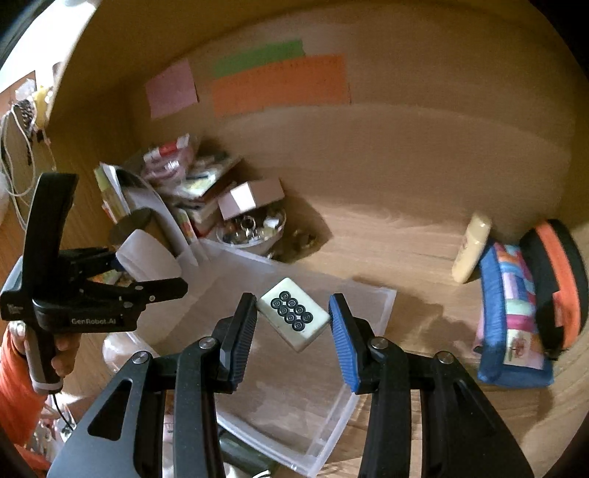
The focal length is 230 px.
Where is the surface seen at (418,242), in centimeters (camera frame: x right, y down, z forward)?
(18.5, -0.3, 29.1)

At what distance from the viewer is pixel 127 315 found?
114mm

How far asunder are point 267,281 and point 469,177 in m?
0.28

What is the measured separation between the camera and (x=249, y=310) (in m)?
0.10

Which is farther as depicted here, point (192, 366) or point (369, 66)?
point (369, 66)

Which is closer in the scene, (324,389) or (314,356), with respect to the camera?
(324,389)

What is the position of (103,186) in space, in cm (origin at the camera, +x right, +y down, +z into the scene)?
(-32.9, -10.1, 28.8)

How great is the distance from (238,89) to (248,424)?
0.41 m

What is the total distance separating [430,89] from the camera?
6.43 inches

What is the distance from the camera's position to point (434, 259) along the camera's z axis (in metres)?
0.29

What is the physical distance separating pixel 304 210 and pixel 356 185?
0.10 metres

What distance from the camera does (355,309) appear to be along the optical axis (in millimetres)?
213

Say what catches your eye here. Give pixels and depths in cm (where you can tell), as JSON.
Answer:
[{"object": "wooden desk", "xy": [387, 235], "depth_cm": 31.1}, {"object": "cream tube", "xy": [471, 246], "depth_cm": 20.7}, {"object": "patchwork pouch", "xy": [512, 316]}, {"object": "clear plastic bin", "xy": [372, 305]}, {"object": "mahjong tile", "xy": [293, 318], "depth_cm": 11.0}]

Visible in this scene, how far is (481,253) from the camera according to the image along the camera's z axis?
8.06 inches

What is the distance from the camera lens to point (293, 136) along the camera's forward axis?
0.912 ft

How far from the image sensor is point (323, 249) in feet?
1.14

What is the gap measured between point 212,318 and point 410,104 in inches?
13.94

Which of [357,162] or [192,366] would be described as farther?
[357,162]
